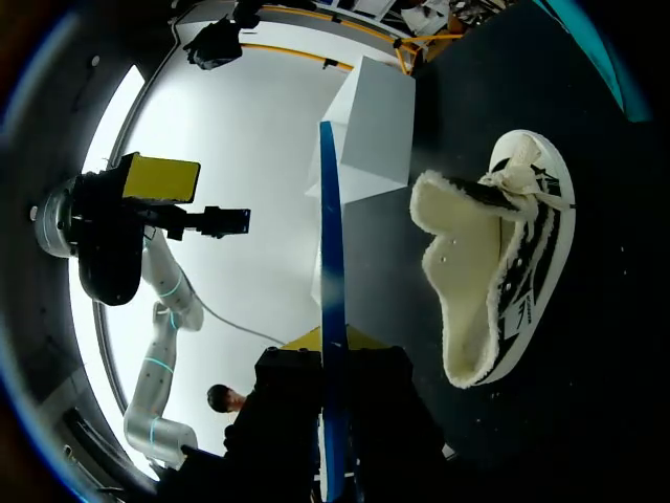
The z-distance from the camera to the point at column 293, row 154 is 147.4 centimeters.
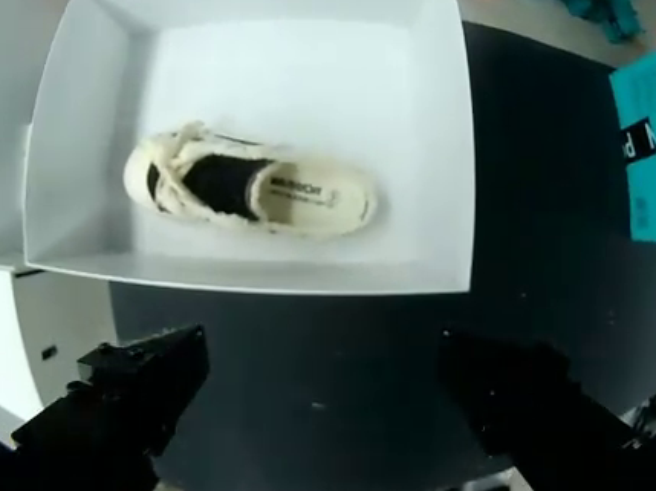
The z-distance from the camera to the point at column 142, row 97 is 32.1 centimeters.
